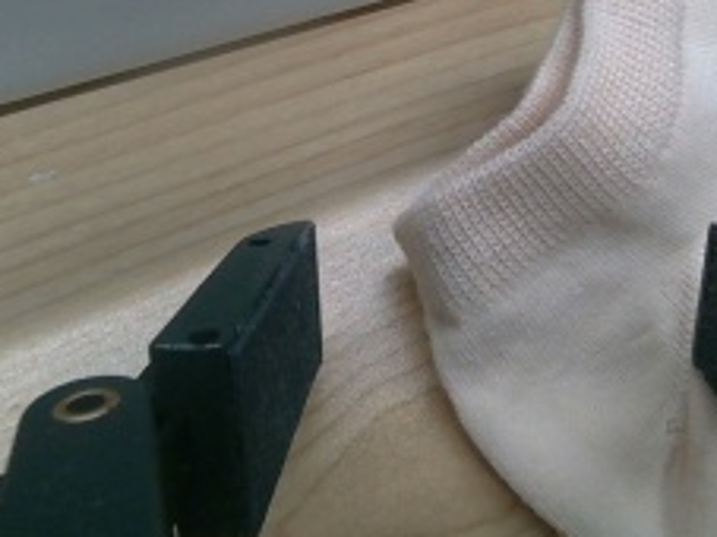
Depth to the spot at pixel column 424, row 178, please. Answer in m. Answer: 0.13 m
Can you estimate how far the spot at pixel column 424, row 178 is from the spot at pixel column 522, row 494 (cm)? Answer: 6 cm
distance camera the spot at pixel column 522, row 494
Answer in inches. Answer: 4 in
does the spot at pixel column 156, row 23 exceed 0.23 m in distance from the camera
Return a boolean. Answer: false
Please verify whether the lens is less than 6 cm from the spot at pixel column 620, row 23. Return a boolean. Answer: false
